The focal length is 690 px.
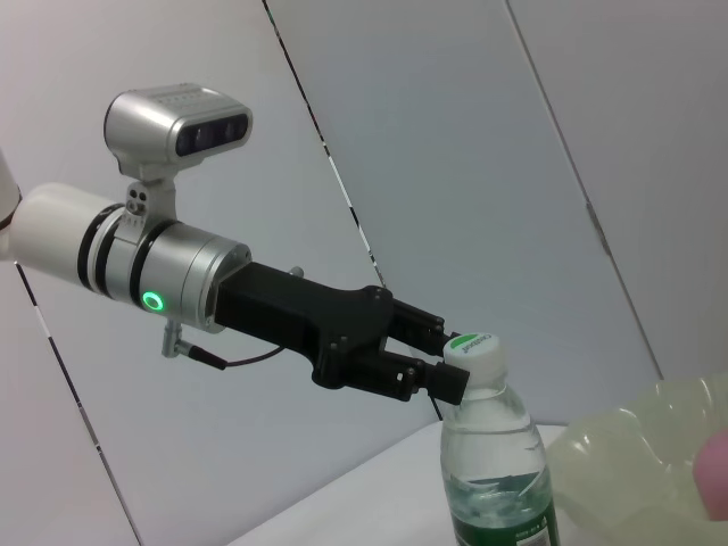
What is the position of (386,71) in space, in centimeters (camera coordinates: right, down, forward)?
(1.6, -22.2, 75.5)

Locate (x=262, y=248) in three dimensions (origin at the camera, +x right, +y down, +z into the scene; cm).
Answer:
(-14.1, -3.3, 88.1)

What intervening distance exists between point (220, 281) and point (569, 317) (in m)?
0.384

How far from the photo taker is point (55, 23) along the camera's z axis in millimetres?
812

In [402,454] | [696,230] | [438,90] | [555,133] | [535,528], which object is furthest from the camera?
[402,454]

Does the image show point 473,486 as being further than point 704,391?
No

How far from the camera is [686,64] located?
46.7 cm

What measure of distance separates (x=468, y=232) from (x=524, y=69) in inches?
7.95

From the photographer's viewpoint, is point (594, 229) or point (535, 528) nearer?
point (535, 528)

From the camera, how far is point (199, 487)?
815mm

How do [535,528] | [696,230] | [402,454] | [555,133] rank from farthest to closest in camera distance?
[402,454] → [555,133] → [696,230] → [535,528]

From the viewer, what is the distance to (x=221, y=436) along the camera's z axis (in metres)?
0.832

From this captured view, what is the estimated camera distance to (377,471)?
83.9cm

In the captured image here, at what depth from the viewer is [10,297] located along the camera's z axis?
756 millimetres

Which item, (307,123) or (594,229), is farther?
(307,123)

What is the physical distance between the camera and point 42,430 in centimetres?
75.7

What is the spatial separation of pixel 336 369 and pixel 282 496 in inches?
20.80

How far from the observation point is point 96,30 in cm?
83.0

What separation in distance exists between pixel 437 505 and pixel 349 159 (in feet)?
1.468

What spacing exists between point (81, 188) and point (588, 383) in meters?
0.598

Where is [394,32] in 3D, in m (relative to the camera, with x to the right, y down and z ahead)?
(0.023, -0.251, 0.718)

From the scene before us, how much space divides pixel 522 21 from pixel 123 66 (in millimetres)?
502

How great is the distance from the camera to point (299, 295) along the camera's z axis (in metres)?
0.400
